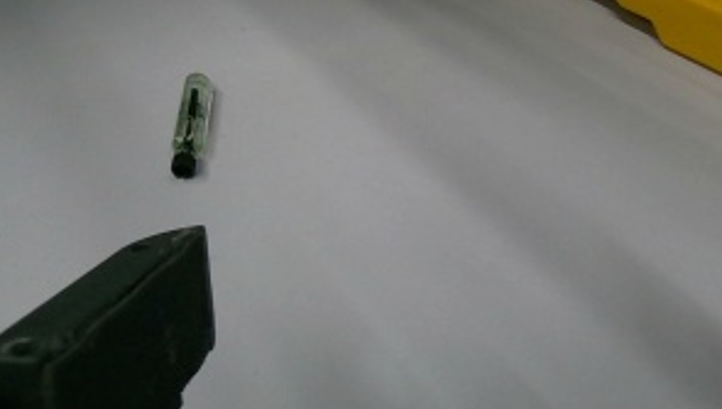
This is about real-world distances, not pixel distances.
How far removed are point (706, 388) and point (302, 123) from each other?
0.160 metres

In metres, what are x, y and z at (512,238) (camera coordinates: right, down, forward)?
(0.047, 0.011, 0.162)

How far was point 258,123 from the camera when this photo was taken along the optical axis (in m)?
0.215

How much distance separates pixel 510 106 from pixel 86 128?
171 mm

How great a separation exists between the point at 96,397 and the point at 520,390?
10.2 centimetres

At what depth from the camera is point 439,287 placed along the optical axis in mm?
156

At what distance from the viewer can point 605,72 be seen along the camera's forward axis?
207 mm

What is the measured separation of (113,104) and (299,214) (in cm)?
11.1

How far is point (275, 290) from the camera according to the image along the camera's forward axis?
164 millimetres

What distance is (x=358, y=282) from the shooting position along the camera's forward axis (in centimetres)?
16.1

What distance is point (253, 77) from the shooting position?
0.774 feet

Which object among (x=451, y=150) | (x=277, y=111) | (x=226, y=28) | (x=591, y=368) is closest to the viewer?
(x=591, y=368)

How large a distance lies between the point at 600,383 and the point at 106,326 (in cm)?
11.6

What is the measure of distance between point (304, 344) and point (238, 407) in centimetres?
2.3

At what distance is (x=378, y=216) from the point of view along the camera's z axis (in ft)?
0.578

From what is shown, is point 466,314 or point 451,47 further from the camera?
point 451,47

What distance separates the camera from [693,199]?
0.528ft

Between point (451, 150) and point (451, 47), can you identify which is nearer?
point (451, 150)

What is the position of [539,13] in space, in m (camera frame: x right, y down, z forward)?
(0.083, -0.089, 0.239)

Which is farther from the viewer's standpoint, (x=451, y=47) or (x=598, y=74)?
(x=451, y=47)

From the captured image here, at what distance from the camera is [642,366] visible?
13.1 centimetres

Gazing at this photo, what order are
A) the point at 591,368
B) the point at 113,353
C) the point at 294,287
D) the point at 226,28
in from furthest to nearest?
1. the point at 226,28
2. the point at 294,287
3. the point at 591,368
4. the point at 113,353

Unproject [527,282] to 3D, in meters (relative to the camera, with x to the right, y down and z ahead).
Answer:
(0.049, 0.023, 0.152)
